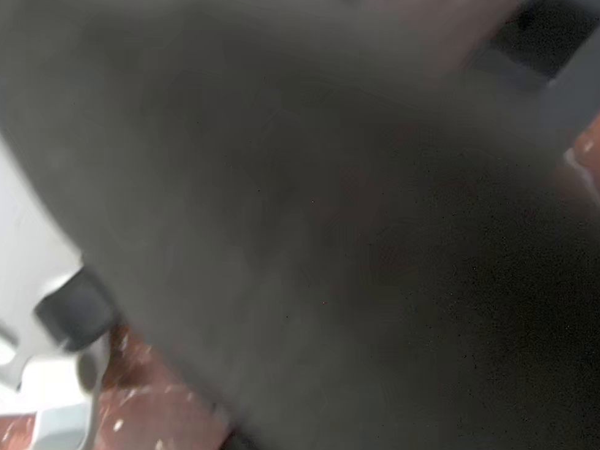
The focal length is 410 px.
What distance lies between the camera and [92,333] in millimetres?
94

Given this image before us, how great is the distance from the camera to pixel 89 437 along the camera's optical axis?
0.089m

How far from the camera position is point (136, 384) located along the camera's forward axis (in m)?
0.108

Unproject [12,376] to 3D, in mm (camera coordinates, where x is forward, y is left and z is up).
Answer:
(86, 69, -34)

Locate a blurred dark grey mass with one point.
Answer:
(334,223)

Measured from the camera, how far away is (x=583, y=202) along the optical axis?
4.25 inches

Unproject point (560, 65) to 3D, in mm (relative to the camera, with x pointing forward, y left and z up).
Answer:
(111, -56, 33)

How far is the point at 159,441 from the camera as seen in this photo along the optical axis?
0.105m

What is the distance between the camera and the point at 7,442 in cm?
10.7

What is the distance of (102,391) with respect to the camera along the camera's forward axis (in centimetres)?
10.8

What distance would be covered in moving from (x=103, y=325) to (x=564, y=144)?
0.115 metres

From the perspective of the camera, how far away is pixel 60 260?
109 millimetres
